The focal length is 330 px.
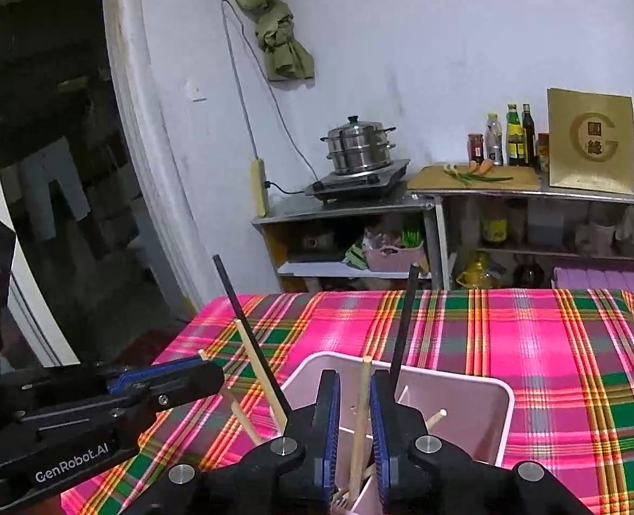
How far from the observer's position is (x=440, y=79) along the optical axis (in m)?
1.200

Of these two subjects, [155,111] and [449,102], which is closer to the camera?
[155,111]

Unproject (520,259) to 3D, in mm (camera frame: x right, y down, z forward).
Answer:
(892, -13, 1270)

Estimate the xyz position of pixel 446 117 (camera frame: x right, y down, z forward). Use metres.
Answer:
(0.533, -0.616, 1.264)

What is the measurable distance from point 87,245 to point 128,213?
50.8cm

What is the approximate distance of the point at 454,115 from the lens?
1241 mm

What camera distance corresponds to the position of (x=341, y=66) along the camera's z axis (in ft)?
4.517

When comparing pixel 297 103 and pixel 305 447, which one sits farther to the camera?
pixel 297 103

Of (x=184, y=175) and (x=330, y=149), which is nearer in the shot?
(x=184, y=175)

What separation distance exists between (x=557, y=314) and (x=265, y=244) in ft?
3.963

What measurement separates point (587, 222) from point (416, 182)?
2.555ft

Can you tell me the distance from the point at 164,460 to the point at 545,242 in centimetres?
142.4

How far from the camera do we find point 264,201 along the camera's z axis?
53.78 inches

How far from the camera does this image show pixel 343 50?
4.386 ft

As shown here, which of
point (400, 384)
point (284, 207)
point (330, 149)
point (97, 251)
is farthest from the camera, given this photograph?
point (97, 251)

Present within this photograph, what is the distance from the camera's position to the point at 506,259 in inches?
51.39

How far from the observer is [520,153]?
1.114m

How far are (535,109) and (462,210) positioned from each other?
1.829ft

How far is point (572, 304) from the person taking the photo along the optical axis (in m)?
0.383

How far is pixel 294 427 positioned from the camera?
0.084m

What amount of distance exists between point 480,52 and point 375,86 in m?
0.498

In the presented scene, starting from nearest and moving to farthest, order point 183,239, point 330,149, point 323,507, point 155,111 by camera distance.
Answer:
point 323,507, point 155,111, point 183,239, point 330,149

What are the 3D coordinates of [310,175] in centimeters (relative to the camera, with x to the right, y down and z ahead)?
(-3.8, -43.0, 171.4)
